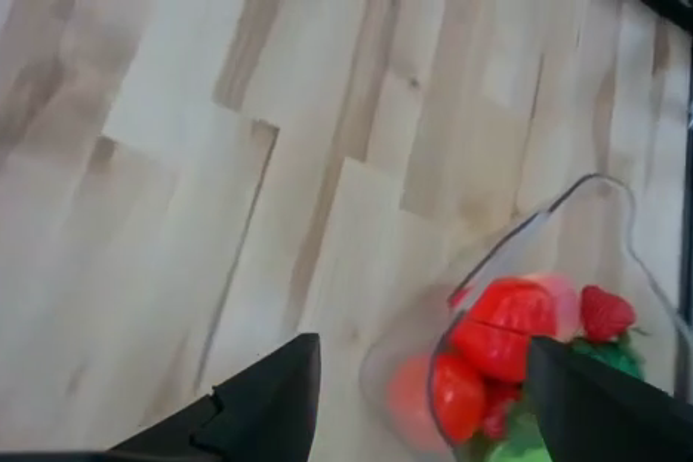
Aligning with the larger red fruit seen at (458, 391). Lateral correction? Vertical correction? I need it in m. Digits only. Use signs: + is left and down.
Answer: [-0.031, 0.096]
What's the along-axis gap between the gripper tips and the larger red fruit seen at (458, 391)? I need it in m. Digits only.
Answer: 0.128
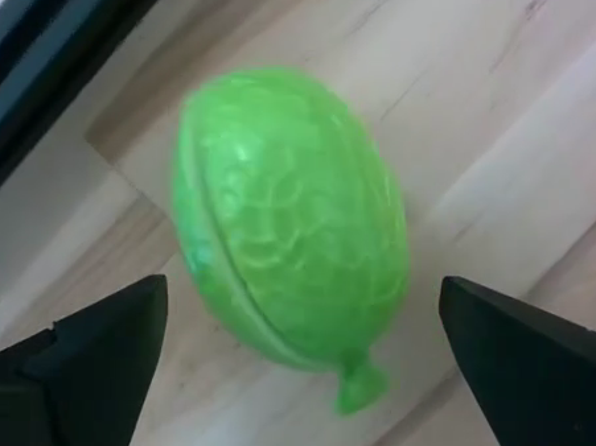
Aligning with the light green lumpy fruit seen at (287, 207). Lateral correction? Vertical correction? I need it in m. Digits only. Count left and down as positive.
Answer: [0.006, -0.028]
